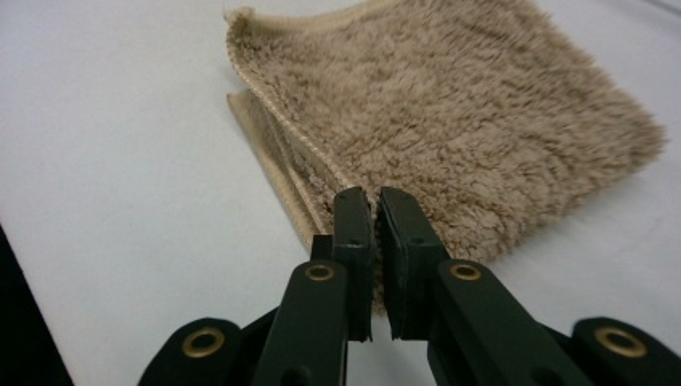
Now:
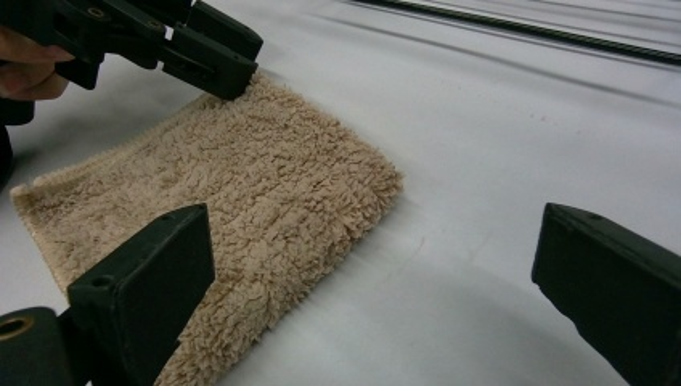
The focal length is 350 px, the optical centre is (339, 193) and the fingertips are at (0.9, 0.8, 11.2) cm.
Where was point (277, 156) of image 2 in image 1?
[505, 82]
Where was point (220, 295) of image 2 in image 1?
[456, 214]
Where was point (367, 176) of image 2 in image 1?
[626, 133]
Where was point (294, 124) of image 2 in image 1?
[537, 48]
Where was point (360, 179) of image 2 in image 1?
[618, 134]
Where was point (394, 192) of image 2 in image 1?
[651, 159]
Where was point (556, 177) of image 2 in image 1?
out of view
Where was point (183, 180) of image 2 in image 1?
[397, 79]
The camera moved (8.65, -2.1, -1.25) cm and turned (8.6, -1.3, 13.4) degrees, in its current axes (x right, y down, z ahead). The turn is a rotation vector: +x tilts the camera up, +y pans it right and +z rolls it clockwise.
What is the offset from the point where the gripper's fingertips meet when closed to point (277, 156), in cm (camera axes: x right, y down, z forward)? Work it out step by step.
Match in image 1: (505, 82)
Lens distortion: small
Corrected for the turn = (505, 82) rotated by (-8.6, 1.3, -13.4) degrees = (484, 102)
Disparity in x = 484 - 277 = 207 px
Pixels from centre = 484 - 339 = 145 px
Depth = (focal length * move right - pixels from centre * move ahead) / disparity = (350 * 8.65 - 145 * (-1.25)) / 207 = (3027.5 - (-181.25)) / 207 = 3208.75 / 207 = 15.5 cm
Right of the camera = (x - centre x) * depth / focal length = (277 - 339) * 15.5 / 350 = -2.7 cm
Down from the camera = (y - centre y) * depth / focal length = (156 - 193) * 15.5 / 350 = -1.6 cm
From the fingertips = (right, down, depth) - fingertips = (-2.7, -1.6, 15.5) - (0.9, 0.8, 11.2) = (-3.6, -2.4, 4.3) cm
Is that point where the fingertips would close? no
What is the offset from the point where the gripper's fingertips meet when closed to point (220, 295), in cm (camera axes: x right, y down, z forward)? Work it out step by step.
Match in image 1: (456, 214)
Lens distortion: small
Corrected for the turn = (456, 214) rotated by (-8.6, 1.3, -13.4) degrees = (475, 238)
Disparity in x = 475 - 220 = 255 px
Pixels from centre = 475 - 339 = 136 px
Depth = (focal length * move right - pixels from centre * move ahead) / disparity = (350 * 8.65 - 136 * (-1.25)) / 255 = (3027.5 - (-170)) / 255 = 3197.5 / 255 = 12.5 cm
Right of the camera = (x - centre x) * depth / focal length = (220 - 339) * 12.5 / 350 = -4.2 cm
Down from the camera = (y - centre y) * depth / focal length = (295 - 193) * 12.5 / 350 = 3.6 cm
From the fingertips = (right, down, depth) - fingertips = (-4.2, 3.6, 12.5) - (0.9, 0.8, 11.2) = (-5.1, 2.8, 1.3) cm
Is that point where the fingertips would close? no
